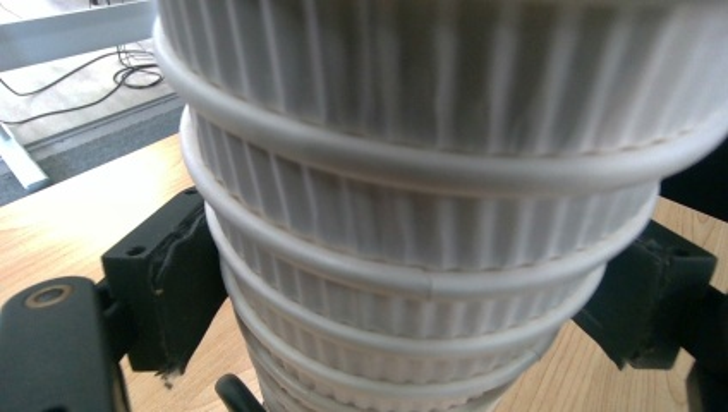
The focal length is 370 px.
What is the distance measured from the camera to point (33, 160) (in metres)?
1.278

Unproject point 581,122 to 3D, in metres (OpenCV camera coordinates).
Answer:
(0.024, -0.009, 0.040)

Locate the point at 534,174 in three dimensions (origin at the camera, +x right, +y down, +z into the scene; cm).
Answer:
(1.9, -0.4, 4.2)

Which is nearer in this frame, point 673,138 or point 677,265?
point 673,138

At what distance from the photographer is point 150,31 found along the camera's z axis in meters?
1.617

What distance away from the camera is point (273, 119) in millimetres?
44

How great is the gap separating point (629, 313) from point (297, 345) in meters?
0.068

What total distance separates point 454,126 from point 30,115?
2100mm

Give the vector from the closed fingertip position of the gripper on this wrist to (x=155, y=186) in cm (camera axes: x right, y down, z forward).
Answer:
(-20.9, -2.6, 24.1)

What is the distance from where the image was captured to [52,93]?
5.575 ft

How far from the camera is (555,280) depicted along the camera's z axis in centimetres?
5.3

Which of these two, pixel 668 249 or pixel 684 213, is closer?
pixel 668 249

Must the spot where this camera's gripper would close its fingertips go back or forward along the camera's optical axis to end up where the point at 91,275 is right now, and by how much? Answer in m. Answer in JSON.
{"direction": "forward", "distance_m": 0.163}

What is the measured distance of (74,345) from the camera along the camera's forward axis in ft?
0.184

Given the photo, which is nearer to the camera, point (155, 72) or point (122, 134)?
point (122, 134)

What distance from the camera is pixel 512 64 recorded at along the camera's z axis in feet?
0.121

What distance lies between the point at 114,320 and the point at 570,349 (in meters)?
0.282

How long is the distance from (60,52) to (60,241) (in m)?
1.552

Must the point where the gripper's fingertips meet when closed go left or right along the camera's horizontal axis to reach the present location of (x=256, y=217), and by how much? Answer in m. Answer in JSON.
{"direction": "left", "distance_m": 0.025}

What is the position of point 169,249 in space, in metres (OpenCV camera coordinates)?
(-0.038, 0.009, 0.073)

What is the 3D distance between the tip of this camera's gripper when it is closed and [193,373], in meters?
0.191

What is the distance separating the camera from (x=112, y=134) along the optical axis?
1.516 m

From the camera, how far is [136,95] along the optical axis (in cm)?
174.4

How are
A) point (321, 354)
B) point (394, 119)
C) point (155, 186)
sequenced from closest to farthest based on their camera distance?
point (394, 119)
point (321, 354)
point (155, 186)

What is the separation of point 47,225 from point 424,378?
0.368m

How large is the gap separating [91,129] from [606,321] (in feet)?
6.217

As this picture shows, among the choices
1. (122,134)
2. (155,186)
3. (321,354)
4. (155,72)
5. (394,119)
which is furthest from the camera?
(155,72)
